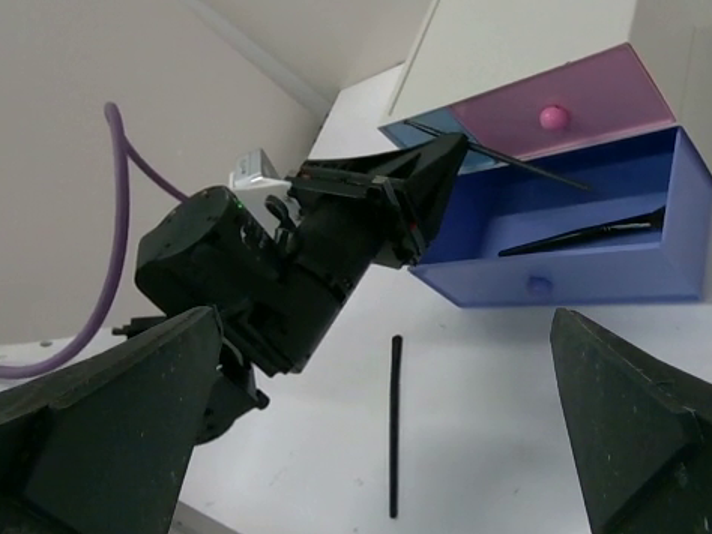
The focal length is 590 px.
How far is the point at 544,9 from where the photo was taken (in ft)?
1.354

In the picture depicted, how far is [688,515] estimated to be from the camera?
0.075 m

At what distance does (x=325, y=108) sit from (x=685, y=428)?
3.487ft

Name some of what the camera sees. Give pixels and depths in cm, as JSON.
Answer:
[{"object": "pink drawer", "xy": [610, 92], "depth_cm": 37.0}]

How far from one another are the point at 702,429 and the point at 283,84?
104.4 cm

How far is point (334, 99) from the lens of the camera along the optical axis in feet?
3.516

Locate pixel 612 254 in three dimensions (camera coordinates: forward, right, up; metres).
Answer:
(0.371, 0.167, 0.008)

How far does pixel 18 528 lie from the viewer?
3.12 inches

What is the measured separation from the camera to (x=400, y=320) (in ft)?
1.996

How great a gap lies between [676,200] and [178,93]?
777 mm

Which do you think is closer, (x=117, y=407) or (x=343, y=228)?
(x=117, y=407)

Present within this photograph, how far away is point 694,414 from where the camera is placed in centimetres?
7.8

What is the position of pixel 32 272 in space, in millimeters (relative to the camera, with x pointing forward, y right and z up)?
(796, -418, -6)

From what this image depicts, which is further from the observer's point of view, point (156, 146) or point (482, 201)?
point (156, 146)

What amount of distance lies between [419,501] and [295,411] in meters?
0.219

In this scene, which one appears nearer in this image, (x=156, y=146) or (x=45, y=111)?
(x=45, y=111)

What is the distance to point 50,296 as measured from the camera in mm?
807

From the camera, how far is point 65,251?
2.692 ft
